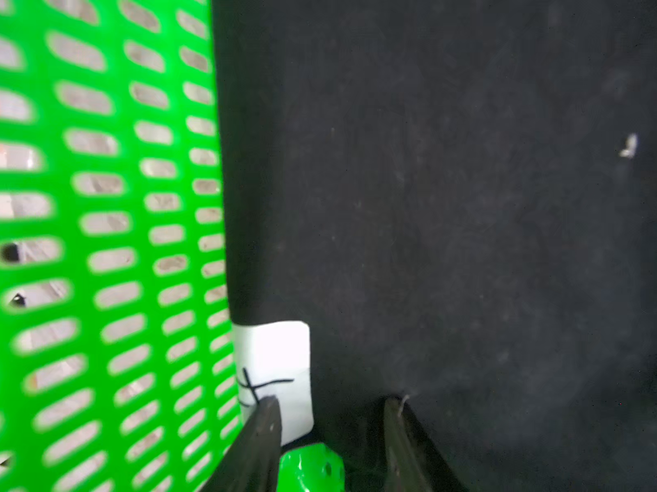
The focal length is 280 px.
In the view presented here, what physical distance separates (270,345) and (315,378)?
0.071ft

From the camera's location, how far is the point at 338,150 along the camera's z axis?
0.281 feet

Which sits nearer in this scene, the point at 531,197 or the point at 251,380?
the point at 531,197

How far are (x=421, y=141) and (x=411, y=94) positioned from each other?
0.01 m

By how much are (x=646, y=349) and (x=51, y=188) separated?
0.15m

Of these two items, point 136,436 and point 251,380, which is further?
point 251,380

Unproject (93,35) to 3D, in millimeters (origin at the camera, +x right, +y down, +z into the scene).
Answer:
(-56, -47, 68)

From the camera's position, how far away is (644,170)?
6.5 cm

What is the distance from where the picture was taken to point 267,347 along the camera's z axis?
98 mm

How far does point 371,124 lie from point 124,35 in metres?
0.07

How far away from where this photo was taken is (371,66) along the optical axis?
0.252 feet

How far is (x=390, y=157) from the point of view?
0.08 meters

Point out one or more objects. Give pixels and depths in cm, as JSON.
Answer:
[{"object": "black folded t-shirt", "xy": [477, 213], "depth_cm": 7.8}, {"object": "basket wall", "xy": [72, 256], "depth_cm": 6.6}, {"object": "white sticker", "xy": [275, 362], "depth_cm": 9.8}]

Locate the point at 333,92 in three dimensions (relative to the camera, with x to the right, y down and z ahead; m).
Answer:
(0.002, -0.042, 0.081)

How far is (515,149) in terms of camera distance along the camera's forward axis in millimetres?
72

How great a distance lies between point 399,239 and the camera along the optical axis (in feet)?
0.29

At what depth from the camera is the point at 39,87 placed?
6.1 cm
